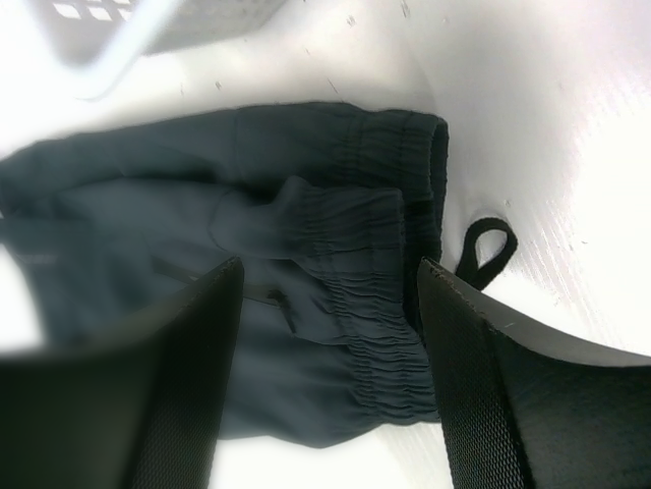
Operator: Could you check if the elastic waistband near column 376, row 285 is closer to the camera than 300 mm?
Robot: yes
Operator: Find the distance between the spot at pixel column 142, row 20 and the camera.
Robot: 146 mm
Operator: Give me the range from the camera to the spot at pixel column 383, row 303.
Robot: 180 mm
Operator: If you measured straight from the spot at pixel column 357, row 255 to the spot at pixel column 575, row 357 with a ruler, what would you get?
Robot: 115 mm
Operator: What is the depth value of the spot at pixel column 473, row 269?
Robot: 215 mm
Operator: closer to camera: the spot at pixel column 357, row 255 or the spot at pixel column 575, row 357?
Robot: the spot at pixel column 575, row 357
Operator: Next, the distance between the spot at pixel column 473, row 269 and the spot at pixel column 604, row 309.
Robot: 64 mm
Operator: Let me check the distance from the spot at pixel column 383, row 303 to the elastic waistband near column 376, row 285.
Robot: 9 mm
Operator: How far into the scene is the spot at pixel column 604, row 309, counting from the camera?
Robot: 197 mm
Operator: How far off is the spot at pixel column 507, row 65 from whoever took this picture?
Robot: 202 mm
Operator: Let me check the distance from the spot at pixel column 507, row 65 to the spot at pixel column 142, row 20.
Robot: 165 mm
